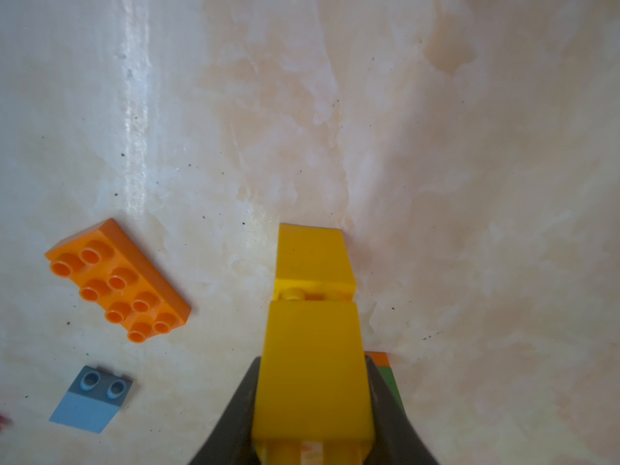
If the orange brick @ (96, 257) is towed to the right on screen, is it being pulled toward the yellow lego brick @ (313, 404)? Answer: yes
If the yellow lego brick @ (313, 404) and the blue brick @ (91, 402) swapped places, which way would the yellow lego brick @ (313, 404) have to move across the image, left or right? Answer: left
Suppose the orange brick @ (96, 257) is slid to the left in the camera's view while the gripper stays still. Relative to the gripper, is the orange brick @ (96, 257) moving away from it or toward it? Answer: away from it
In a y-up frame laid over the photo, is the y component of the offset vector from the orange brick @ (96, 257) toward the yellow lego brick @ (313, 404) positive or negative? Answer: negative
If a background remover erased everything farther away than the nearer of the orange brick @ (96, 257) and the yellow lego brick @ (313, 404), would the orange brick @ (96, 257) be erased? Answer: yes
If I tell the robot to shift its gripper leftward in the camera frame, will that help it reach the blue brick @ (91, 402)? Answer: yes
